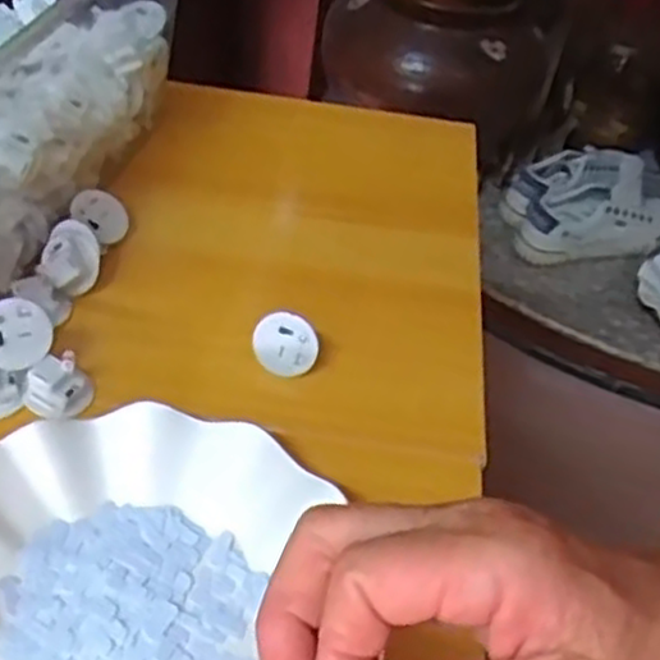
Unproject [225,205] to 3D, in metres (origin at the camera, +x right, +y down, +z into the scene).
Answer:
(-0.063, -0.076, 0.545)

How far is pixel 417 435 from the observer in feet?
1.44

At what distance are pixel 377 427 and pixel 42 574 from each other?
0.17 meters

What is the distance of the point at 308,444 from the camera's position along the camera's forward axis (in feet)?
1.40

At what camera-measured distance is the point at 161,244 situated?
1.681ft

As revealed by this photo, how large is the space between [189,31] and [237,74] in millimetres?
95

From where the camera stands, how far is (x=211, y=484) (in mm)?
386

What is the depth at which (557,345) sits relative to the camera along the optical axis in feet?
3.90

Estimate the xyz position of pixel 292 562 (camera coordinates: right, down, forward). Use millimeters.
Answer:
(-11, 69, 264)

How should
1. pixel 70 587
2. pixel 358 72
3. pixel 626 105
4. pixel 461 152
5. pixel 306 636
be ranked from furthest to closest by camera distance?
pixel 626 105 > pixel 358 72 > pixel 461 152 > pixel 70 587 > pixel 306 636

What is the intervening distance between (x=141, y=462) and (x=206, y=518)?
38 mm

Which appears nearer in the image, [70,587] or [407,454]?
[70,587]

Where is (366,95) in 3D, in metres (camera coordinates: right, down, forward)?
(0.047, -0.308, 1.192)

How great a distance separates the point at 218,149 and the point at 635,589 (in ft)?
1.35

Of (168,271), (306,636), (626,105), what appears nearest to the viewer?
(306,636)

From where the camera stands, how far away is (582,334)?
117.0 cm

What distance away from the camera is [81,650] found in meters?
0.33

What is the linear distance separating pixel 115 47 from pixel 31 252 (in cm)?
13.5

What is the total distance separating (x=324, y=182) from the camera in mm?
568

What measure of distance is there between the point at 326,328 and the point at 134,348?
102 millimetres

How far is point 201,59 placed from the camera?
1296 millimetres

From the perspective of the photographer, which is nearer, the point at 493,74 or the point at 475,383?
the point at 475,383

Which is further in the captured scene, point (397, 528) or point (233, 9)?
point (233, 9)
